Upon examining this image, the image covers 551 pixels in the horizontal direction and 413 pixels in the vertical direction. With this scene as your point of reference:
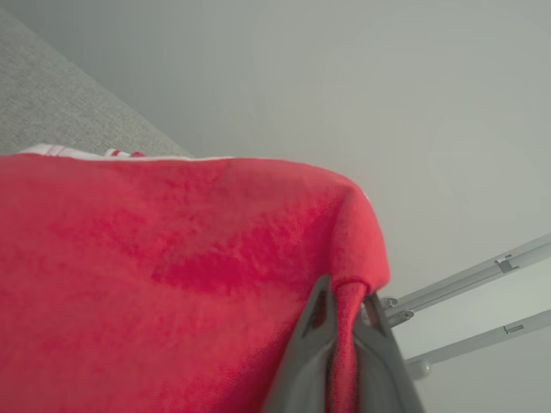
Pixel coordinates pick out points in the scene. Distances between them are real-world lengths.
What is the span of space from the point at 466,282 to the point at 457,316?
79 mm

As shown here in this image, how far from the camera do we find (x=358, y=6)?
42.5 centimetres

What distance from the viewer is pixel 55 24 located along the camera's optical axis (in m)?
0.501

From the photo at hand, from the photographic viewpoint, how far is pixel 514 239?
0.591 m

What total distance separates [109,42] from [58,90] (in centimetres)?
31.5

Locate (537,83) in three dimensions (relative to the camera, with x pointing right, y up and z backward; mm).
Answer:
(348, 168, -431)

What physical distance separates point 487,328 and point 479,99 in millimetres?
449

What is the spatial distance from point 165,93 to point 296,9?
21.3 cm

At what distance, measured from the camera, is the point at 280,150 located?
561mm

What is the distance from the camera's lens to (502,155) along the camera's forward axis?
49.9cm

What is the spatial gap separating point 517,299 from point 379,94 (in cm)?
48.6

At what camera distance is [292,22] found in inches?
17.70

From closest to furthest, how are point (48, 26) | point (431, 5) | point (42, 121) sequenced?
point (42, 121)
point (431, 5)
point (48, 26)

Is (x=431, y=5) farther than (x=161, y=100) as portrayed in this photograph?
No

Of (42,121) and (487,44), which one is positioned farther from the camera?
(487,44)

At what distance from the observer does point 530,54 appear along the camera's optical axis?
1.354 feet

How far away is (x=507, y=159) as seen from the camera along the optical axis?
0.502m

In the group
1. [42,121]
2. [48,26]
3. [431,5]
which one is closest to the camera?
[42,121]

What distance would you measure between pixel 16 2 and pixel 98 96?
0.350m

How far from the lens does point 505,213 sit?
1.835ft

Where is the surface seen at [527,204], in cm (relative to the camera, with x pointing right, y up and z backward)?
(43.6, 0.8, -54.3)

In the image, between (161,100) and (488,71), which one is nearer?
(488,71)

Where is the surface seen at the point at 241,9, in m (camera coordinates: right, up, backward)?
(-0.037, 0.232, -0.453)
